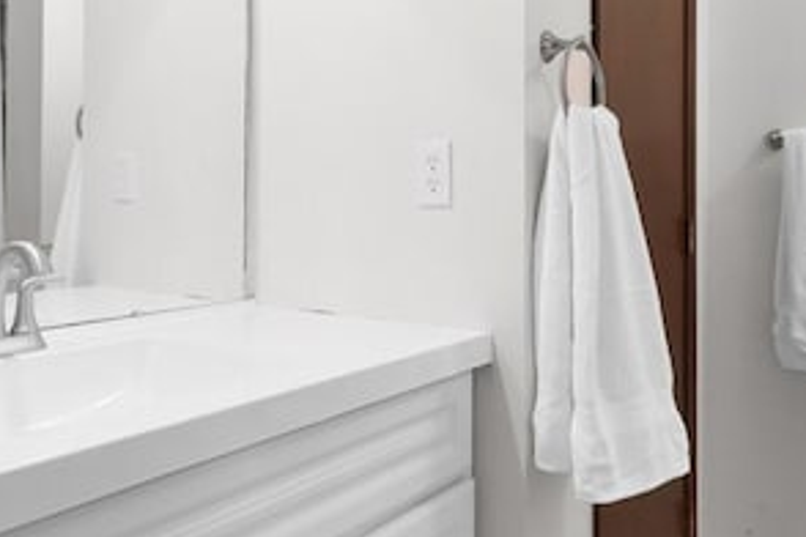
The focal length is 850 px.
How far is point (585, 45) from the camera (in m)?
1.414
